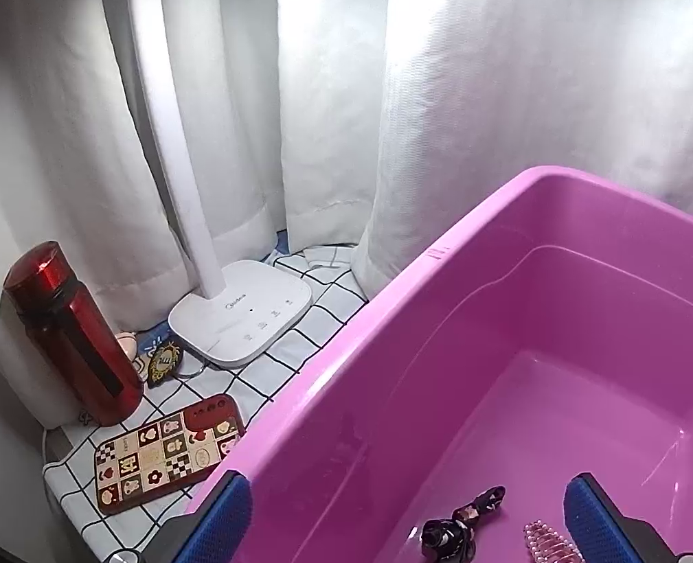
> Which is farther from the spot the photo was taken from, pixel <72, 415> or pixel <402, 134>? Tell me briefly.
It would be pixel <72, 415>.
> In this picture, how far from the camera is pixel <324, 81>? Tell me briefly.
Somewhere near 39.8 cm.
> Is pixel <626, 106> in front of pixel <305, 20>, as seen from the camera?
Yes.
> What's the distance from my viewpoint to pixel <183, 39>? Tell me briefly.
About 33.5 cm.
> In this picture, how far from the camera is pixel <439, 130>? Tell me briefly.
The depth is 28.2 cm.
